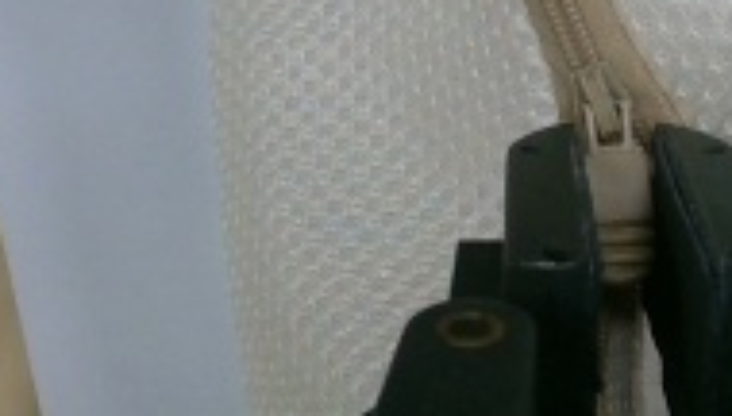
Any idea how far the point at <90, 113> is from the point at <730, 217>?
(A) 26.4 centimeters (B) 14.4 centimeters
B
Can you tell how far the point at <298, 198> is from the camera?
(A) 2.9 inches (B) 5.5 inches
B
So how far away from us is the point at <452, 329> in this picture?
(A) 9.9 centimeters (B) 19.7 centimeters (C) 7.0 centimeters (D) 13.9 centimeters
C
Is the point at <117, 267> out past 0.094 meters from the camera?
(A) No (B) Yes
B
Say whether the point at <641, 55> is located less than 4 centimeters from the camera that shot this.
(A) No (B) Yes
A
